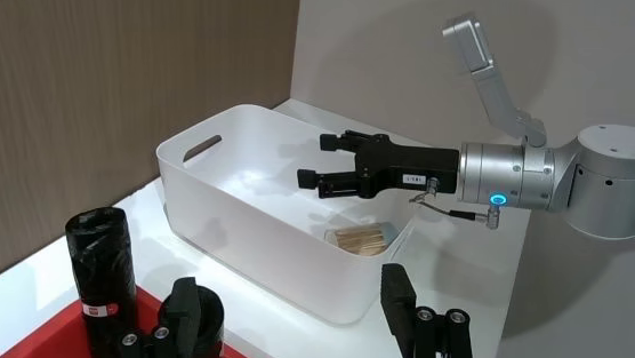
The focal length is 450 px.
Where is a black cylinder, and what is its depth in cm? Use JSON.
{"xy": [98, 235], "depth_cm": 34.2}
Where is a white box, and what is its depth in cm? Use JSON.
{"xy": [235, 200], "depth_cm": 47.0}
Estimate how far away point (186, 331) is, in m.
0.160
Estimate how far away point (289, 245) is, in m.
0.448
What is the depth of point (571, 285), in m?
0.771
